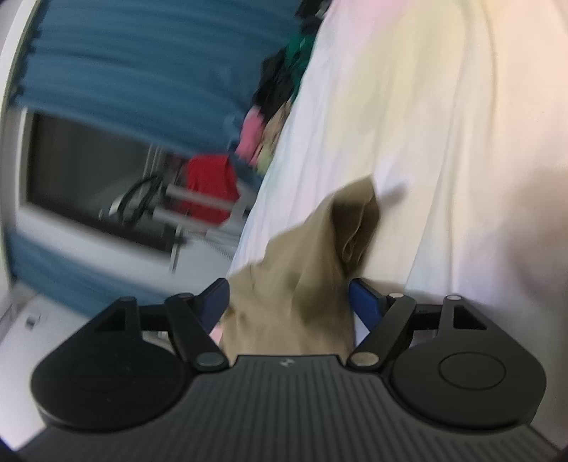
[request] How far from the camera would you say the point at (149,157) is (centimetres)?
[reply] ~152.9 cm
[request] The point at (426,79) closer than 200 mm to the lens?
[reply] yes
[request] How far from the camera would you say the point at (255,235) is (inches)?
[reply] ~15.8 in
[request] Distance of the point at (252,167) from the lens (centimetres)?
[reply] ~124.1 cm
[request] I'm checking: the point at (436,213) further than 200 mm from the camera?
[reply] no
